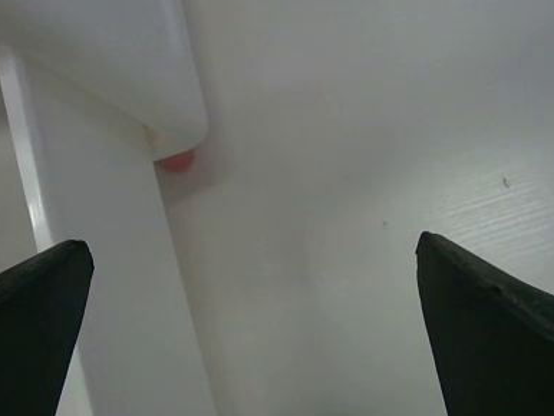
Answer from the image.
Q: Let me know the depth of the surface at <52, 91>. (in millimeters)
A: 253 mm or so.
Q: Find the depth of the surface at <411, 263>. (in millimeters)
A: Looks like 418 mm.
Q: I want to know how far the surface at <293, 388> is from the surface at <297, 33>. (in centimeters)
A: Estimated: 28 cm.
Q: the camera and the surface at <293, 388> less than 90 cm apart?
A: yes
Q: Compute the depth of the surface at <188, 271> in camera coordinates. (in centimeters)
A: 46 cm or so.
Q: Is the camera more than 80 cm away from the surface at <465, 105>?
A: no
